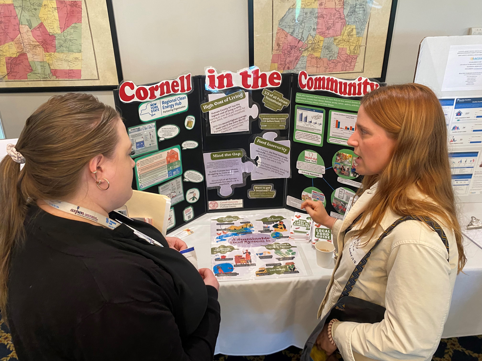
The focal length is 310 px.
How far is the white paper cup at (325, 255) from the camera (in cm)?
143.8
